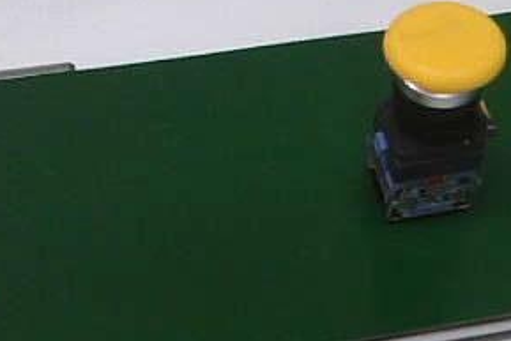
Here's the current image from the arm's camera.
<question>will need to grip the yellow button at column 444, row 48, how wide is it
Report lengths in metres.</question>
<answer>0.039 metres</answer>
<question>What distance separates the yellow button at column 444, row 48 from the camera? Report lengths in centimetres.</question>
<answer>27.8 centimetres</answer>
